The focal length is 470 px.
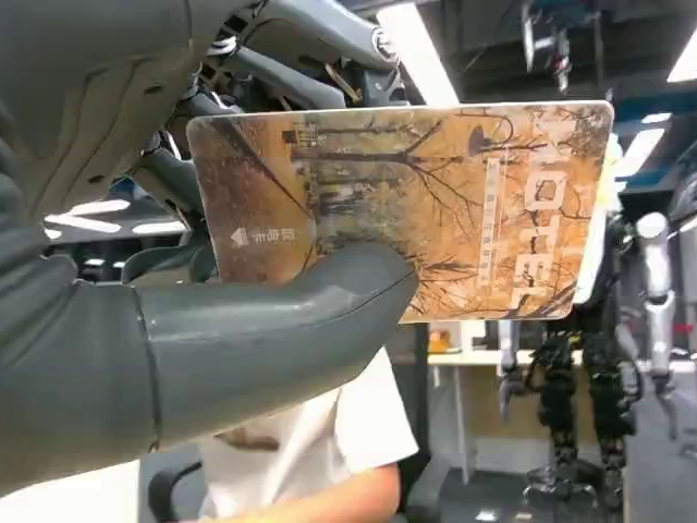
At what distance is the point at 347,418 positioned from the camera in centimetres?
70.8

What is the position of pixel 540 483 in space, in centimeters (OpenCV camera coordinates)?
(100.0, 115.2, 240.0)

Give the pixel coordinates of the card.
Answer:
(420,206)

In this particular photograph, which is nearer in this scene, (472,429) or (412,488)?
(412,488)

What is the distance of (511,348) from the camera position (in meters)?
1.97

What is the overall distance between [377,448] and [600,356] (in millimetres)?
1347

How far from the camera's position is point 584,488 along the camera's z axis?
77.45 inches

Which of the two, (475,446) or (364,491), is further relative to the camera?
(475,446)

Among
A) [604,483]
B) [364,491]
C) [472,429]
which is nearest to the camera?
[364,491]

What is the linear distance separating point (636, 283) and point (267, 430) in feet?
5.11

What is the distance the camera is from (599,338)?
1.72 metres

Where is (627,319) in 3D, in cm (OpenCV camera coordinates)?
(106.9, 22.3, 176.0)

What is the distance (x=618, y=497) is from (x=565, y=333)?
0.64 m

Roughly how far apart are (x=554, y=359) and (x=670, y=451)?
1.85 metres

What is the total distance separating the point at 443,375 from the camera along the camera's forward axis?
2616 mm

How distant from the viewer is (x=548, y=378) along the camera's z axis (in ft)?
6.08

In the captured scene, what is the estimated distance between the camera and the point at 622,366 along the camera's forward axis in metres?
1.73

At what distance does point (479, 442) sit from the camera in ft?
9.16
